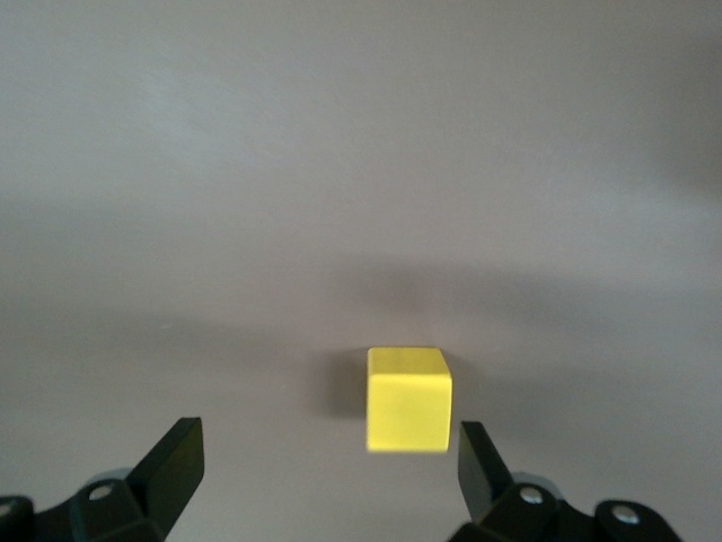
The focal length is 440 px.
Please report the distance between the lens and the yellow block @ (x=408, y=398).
Looking through the camera, the yellow block @ (x=408, y=398) is about 10.1in away.

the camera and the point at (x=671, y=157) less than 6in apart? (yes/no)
No.

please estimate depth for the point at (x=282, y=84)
The camera is separated from the point at (x=282, y=84) by 10.8in.

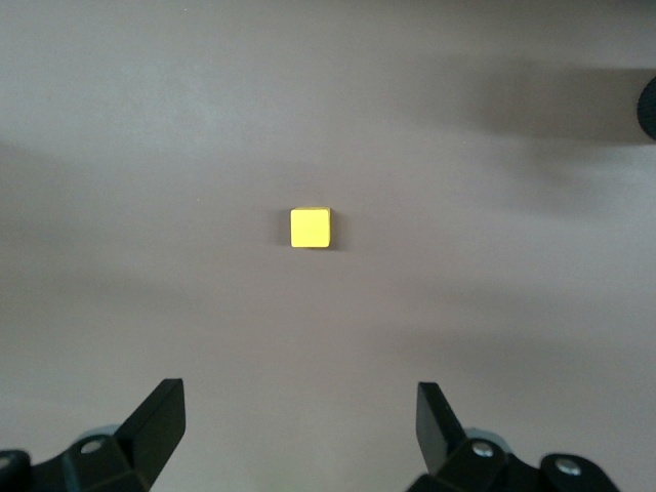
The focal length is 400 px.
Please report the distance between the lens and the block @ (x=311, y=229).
Looking through the camera, the block @ (x=311, y=229) is about 20.8in away.

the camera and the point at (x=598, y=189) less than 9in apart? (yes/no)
No.

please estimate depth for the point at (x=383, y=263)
The camera is separated from the point at (x=383, y=263) by 22.5in.

